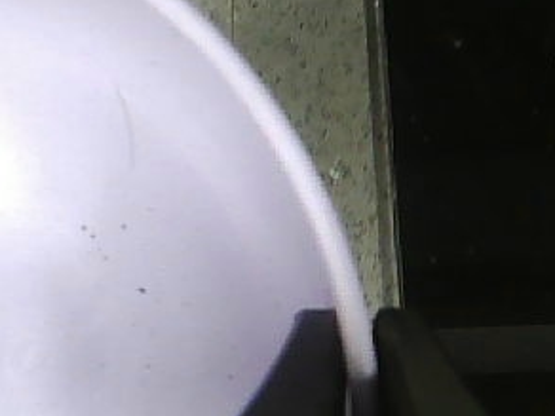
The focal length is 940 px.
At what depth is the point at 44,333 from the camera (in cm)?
16.0

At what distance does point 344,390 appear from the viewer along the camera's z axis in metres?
0.10

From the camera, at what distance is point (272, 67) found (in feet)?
1.20

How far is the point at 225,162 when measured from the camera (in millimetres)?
141

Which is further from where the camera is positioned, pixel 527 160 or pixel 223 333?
pixel 527 160

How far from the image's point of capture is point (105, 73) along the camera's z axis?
14.3cm

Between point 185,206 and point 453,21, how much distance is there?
0.23 m

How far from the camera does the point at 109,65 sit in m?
0.14

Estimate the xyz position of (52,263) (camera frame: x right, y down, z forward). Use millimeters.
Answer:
(-36, 9, 160)

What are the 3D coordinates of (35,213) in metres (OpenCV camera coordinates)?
(-0.039, 0.001, 0.159)

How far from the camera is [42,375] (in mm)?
160

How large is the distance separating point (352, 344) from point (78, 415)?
0.224ft

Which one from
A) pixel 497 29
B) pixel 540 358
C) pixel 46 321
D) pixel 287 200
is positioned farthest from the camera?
pixel 497 29

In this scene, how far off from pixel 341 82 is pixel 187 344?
223 mm

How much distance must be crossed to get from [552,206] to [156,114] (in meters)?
0.22

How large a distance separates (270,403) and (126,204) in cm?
6.6

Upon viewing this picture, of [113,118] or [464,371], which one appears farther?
[464,371]

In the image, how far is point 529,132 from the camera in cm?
33.7

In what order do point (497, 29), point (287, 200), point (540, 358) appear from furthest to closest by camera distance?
point (497, 29)
point (540, 358)
point (287, 200)

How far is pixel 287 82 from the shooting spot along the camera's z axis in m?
0.36

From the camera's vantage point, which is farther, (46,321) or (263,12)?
(263,12)

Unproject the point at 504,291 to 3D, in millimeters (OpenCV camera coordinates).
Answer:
(78, 29, 324)
